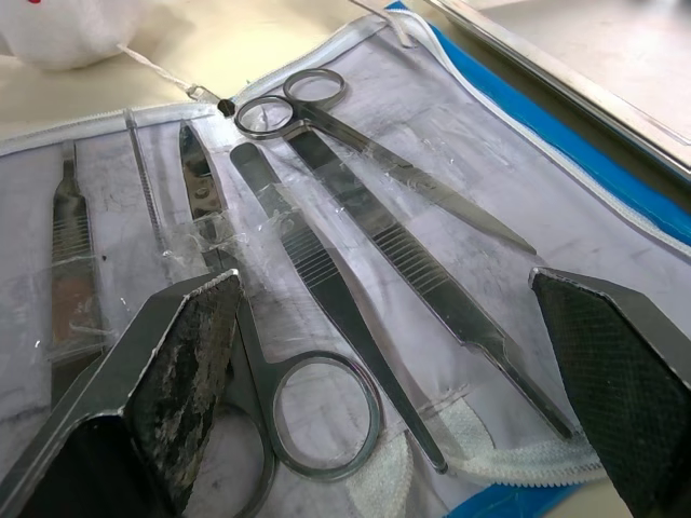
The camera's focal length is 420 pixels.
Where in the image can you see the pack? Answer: (x=561, y=140)
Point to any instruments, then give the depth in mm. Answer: (x=378, y=221), 115 mm
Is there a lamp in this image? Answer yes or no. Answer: no
